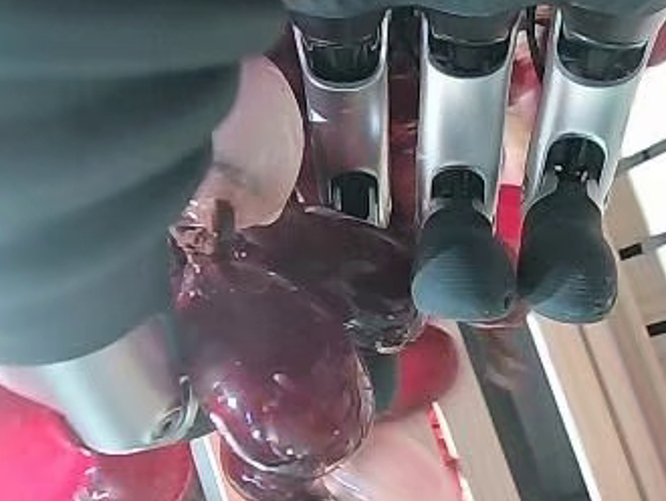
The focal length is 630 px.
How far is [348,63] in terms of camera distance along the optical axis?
0.13m

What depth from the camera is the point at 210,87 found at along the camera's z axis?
7.7 centimetres

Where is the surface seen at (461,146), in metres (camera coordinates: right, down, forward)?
(0.026, -0.021, 0.134)

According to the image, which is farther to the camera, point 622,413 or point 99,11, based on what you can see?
point 622,413

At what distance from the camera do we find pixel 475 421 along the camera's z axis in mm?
519

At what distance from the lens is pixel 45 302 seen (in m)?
0.08

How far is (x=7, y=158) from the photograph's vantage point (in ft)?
0.22

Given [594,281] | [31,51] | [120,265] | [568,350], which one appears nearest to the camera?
[31,51]

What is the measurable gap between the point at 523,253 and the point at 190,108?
0.07 meters

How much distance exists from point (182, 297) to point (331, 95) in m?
0.05

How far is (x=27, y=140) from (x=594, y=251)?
0.09 meters

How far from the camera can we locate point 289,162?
0.14 meters

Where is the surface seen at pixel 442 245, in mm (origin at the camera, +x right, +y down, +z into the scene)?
(19, -1, 116)

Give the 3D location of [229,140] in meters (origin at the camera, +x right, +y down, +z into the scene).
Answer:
(-0.019, -0.020, 0.131)

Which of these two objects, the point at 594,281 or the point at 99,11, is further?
the point at 594,281

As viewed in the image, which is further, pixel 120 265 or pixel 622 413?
pixel 622 413

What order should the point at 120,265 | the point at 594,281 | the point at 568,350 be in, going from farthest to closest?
the point at 568,350, the point at 594,281, the point at 120,265

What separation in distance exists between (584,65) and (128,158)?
0.273 ft

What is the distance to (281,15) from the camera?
0.252 feet

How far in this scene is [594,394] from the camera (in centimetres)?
53.7

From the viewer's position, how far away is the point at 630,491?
0.52m

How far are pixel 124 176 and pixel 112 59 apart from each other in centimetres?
1.4
